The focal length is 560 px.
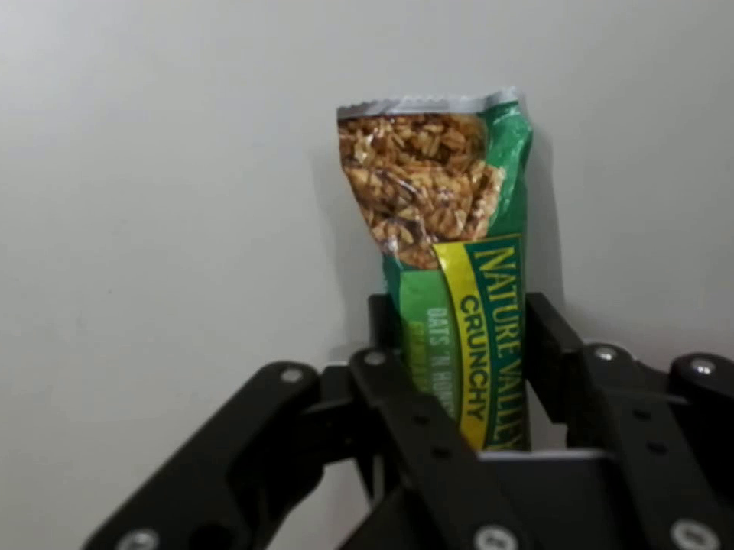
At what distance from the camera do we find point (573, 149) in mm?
163

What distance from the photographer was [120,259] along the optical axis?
18.0 centimetres

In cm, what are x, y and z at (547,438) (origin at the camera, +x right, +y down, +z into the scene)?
(5.8, 5.3, 18.3)

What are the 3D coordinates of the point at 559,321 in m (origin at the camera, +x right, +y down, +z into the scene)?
(0.050, 0.012, 0.147)

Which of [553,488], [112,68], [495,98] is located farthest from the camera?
[112,68]

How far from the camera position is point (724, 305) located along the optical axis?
0.564ft

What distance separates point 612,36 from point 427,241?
0.256 feet

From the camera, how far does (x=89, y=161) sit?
0.173 metres

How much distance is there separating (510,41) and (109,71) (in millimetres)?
118

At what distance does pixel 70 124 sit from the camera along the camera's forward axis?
170 mm

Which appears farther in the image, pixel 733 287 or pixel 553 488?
pixel 733 287

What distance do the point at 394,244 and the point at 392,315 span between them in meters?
0.022

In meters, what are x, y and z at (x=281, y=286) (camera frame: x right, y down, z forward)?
(-0.028, 0.004, 0.179)

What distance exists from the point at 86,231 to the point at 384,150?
0.339ft

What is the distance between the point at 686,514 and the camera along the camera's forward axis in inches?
2.94

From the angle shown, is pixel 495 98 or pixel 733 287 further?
pixel 733 287

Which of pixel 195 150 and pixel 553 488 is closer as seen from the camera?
pixel 553 488

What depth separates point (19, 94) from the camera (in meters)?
0.169

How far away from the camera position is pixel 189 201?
0.174 meters

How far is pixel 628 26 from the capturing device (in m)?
0.154

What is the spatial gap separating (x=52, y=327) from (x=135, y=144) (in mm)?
70

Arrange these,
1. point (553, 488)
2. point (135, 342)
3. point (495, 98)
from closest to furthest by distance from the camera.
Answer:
point (553, 488) → point (495, 98) → point (135, 342)

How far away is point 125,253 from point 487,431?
0.409ft
